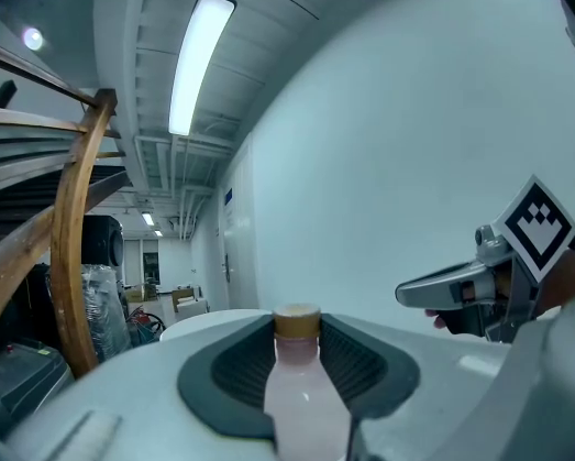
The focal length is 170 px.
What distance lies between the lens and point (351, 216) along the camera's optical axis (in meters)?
0.559

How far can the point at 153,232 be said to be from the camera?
3343 millimetres

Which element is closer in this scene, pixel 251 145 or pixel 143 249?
pixel 251 145

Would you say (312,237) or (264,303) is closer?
(312,237)

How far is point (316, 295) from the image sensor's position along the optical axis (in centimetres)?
68.9

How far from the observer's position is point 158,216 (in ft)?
10.128

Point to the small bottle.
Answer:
[299,396]

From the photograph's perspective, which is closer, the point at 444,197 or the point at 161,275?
the point at 444,197

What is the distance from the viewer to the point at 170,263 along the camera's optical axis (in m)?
3.542

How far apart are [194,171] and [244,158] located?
120.7cm

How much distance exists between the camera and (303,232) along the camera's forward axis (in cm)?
75.9

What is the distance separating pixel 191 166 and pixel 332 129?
201.7 centimetres

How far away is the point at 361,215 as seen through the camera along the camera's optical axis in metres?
0.526

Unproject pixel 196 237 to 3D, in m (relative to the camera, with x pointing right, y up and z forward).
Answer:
(-2.252, -0.159, 3.842)

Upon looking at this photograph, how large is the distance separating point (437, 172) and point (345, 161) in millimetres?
315

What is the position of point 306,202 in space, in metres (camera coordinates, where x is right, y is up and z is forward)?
(0.085, 0.126, 0.749)

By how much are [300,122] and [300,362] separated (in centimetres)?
94.1

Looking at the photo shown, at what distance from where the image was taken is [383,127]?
443 millimetres
